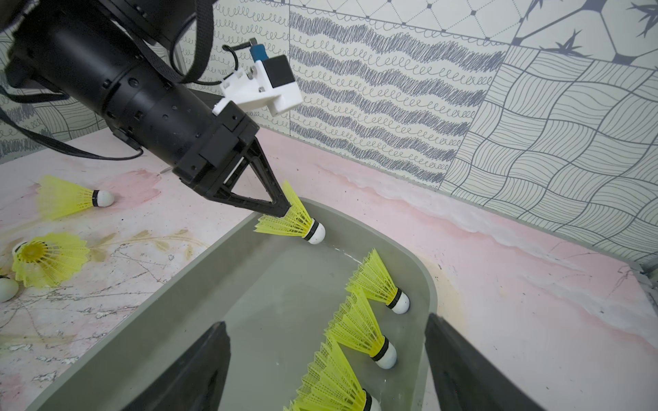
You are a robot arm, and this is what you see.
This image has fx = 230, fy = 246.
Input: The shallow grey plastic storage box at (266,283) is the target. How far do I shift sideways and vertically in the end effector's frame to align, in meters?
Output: Shift 0.084 m left and 0.148 m down.
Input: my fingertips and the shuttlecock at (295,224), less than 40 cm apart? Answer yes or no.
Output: Yes.
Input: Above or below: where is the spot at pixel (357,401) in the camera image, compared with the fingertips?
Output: The spot at pixel (357,401) appears below the fingertips in the camera image.
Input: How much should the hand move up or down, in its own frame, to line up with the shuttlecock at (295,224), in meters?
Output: Shift 0.054 m down.
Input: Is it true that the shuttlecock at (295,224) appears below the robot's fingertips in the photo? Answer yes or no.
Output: No.
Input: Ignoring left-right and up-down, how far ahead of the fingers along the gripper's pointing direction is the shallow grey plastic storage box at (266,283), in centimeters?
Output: 17.2 cm in the pointing direction.
